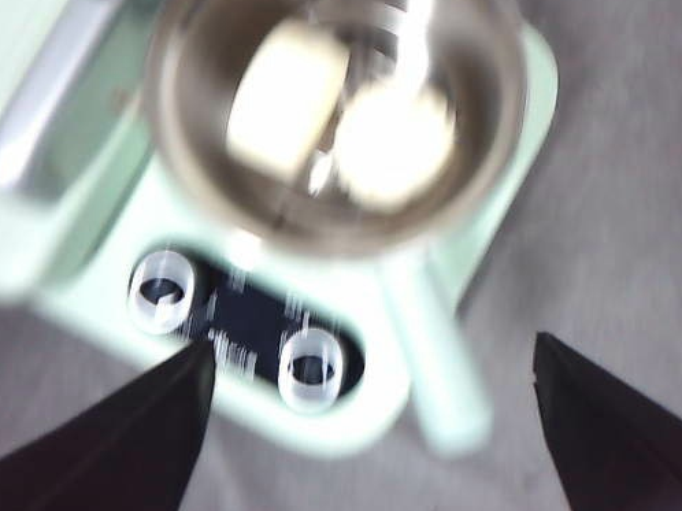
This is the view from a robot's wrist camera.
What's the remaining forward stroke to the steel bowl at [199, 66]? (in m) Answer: 0.151
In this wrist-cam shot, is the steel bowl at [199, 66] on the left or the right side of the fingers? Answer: left
